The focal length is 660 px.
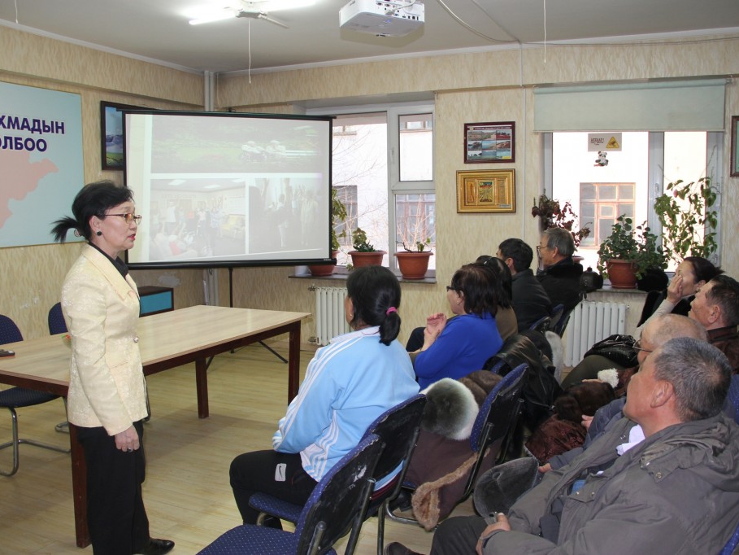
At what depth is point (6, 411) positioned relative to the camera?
4665mm

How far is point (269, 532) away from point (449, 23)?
12.7 feet

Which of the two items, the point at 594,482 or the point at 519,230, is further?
the point at 519,230

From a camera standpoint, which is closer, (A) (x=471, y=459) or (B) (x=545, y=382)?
(A) (x=471, y=459)

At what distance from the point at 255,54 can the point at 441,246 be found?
2347mm

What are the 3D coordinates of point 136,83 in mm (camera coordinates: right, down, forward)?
(-2021, -1687, 5779)

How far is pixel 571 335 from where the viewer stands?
557cm

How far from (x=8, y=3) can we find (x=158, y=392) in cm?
285

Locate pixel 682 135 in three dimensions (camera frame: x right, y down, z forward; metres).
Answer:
(2.55, -1.15, 5.30)

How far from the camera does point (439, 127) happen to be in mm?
5804

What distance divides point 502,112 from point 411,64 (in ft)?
2.99

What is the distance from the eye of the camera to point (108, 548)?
238cm

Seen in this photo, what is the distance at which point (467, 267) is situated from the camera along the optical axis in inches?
122

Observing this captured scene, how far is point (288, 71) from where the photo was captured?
20.6 feet

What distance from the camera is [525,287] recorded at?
3863mm

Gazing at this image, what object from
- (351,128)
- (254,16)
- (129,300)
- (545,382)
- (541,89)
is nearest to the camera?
(129,300)

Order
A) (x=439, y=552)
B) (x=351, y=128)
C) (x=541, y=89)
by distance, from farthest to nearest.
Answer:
(x=351, y=128), (x=541, y=89), (x=439, y=552)

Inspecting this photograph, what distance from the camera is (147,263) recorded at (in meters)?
5.58

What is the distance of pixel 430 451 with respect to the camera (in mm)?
2423

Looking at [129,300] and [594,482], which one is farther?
[129,300]

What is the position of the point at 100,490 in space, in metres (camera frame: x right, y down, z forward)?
(-0.94, 0.74, 2.32)

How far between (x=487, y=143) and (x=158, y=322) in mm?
3124

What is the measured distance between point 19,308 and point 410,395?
3872mm
